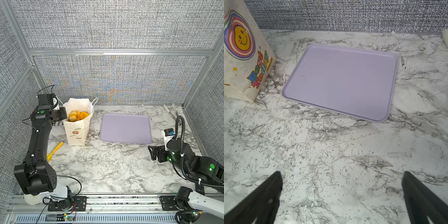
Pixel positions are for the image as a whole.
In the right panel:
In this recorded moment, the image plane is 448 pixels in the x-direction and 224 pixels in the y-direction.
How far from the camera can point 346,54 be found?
50.3cm

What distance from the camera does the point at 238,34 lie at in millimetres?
379

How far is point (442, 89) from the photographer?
36.9 centimetres

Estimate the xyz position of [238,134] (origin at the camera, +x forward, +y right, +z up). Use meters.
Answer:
(0.444, -0.325, -0.069)

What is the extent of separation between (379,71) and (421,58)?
0.159 meters

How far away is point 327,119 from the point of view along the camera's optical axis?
401 mm

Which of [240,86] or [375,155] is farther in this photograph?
[240,86]

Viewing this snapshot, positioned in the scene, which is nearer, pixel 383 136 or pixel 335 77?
pixel 383 136

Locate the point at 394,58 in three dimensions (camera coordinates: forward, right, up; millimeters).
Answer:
(450, 220, 189)

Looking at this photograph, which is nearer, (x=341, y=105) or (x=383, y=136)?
(x=383, y=136)

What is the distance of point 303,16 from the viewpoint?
1.931 ft

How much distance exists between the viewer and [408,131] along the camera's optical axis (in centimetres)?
33.8

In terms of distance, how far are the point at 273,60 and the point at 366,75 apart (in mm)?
399

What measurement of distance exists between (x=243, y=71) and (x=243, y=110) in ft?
0.457

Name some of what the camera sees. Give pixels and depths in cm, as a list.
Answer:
- flat lilac tray (339,81): 45.1 cm

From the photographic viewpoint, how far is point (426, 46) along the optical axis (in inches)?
17.47

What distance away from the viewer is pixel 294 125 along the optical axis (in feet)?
1.364

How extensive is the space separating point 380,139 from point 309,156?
0.207 metres
